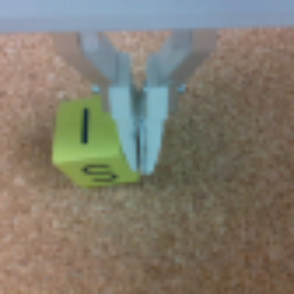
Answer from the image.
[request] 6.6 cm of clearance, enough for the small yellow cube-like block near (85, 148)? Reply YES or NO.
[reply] YES
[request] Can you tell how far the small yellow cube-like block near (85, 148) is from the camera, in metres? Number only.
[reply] 0.160
